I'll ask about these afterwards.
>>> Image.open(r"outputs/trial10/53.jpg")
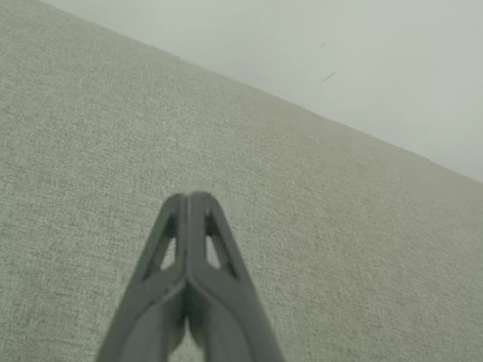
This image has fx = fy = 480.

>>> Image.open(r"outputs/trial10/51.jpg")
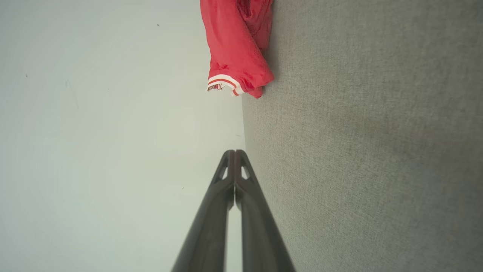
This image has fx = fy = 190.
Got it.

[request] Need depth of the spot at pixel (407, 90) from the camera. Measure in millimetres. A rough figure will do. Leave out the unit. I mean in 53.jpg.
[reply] 654
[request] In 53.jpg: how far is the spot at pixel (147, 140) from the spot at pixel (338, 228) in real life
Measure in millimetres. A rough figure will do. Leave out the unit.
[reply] 129
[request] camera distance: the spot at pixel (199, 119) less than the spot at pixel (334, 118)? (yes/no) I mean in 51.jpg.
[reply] no
